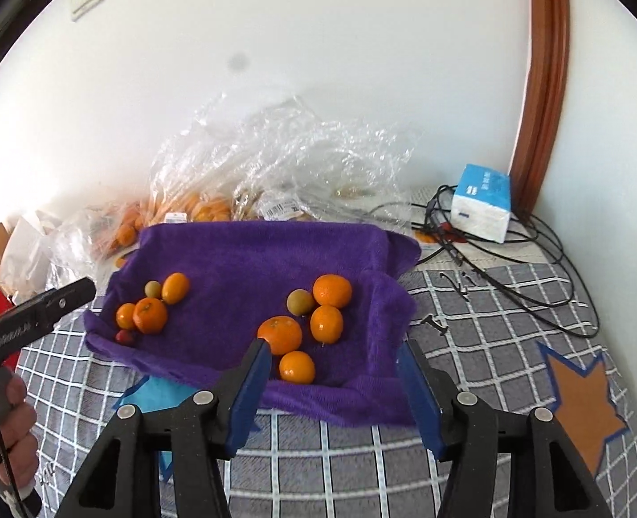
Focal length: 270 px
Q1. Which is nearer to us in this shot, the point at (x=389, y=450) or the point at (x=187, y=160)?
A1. the point at (x=389, y=450)

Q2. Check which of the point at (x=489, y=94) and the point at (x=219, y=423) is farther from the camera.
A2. the point at (x=489, y=94)

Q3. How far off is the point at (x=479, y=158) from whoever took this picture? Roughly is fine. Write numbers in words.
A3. forty-three centimetres

